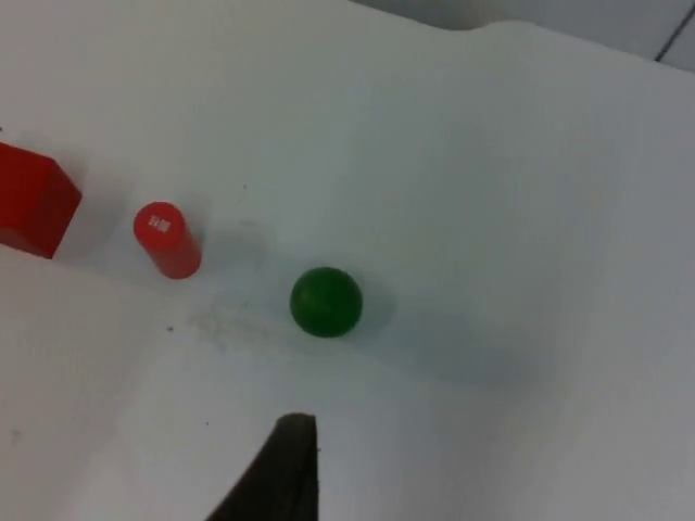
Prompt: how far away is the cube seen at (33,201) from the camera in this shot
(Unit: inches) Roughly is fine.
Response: Estimated at 15in.

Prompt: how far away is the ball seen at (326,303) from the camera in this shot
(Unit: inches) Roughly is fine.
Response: Estimated at 15in.

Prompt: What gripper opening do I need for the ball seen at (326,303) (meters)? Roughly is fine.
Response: Just about 0.04m.

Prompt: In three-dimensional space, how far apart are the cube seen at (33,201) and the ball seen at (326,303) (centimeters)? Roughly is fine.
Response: Roughly 18cm in a straight line.

